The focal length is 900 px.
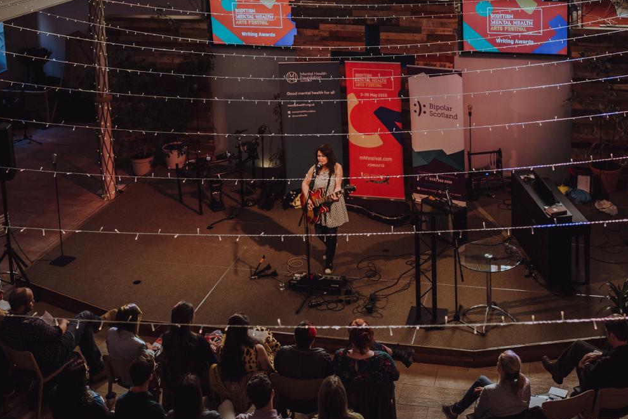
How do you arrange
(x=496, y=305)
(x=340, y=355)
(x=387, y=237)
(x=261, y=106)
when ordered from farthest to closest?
(x=261, y=106) → (x=387, y=237) → (x=496, y=305) → (x=340, y=355)

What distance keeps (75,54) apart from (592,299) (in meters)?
10.1

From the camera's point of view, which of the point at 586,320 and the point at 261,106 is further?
the point at 261,106

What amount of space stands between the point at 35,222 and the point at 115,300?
240cm

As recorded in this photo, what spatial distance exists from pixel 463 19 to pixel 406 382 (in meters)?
5.01

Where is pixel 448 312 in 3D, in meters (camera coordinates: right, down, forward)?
(1.19, 0.91, 8.06)

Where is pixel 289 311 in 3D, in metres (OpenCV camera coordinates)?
(-0.23, 0.92, 8.23)

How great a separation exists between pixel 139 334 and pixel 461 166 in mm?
4074

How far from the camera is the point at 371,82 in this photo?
1025cm

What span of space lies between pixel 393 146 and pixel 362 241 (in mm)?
1289

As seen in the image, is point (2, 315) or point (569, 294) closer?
point (2, 315)

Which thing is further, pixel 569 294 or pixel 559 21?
pixel 559 21

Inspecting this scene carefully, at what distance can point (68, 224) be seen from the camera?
411 inches

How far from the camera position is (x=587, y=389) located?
583 cm

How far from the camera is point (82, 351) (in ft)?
22.9

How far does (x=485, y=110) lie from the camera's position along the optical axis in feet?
36.7

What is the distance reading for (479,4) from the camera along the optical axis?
1039 cm

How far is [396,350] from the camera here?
21.6 feet

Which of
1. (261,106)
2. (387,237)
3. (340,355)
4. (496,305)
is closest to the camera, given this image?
(340,355)

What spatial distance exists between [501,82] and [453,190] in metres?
2.35

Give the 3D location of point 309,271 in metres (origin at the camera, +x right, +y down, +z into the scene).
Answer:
(-0.04, 0.57, 8.35)

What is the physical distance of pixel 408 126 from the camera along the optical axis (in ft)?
37.2

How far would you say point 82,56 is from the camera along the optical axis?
1506 centimetres
